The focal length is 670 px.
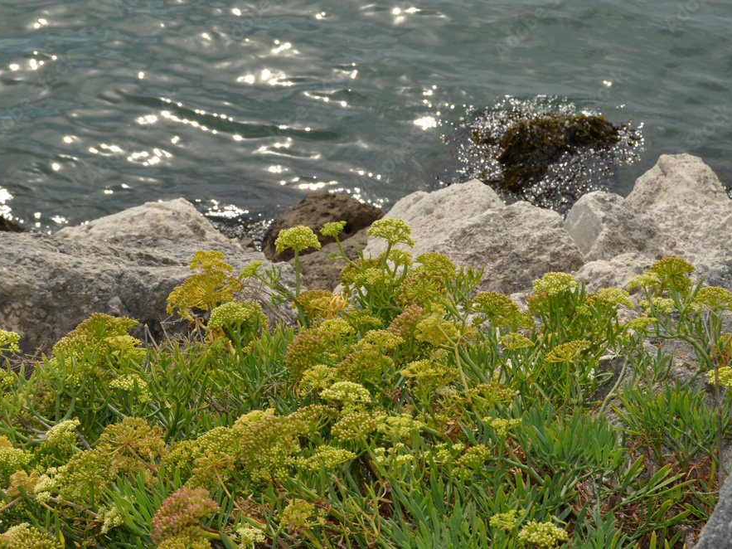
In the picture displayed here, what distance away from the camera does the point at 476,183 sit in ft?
20.1

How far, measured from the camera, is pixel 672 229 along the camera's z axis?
6.00m

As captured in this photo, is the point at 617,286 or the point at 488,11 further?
the point at 488,11

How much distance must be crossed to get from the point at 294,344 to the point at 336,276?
325 centimetres

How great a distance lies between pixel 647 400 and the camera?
2.30m

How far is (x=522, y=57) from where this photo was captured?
13223mm

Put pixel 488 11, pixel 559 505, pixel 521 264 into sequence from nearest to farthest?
pixel 559 505 < pixel 521 264 < pixel 488 11

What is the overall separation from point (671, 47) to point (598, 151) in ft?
14.8

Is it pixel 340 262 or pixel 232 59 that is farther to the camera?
pixel 232 59

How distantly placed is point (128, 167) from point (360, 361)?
9.51 m

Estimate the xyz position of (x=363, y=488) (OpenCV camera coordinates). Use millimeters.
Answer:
(-8, 701, 2186)

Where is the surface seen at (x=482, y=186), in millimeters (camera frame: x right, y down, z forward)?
(1054, -803, 6074)

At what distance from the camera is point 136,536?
2.02 meters

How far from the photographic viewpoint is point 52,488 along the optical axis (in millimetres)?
1993

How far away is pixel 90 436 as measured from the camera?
246cm

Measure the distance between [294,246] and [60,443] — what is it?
3.94 feet

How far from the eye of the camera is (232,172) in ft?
35.3

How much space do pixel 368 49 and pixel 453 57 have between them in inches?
67.6

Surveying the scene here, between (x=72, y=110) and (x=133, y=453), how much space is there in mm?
11146

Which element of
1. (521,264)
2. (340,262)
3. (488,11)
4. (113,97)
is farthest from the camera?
(488,11)

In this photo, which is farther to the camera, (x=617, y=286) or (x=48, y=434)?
(x=617, y=286)

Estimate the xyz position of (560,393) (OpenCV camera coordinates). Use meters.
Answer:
(0.73, 0.45, 2.53)

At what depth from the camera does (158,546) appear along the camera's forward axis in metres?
1.77
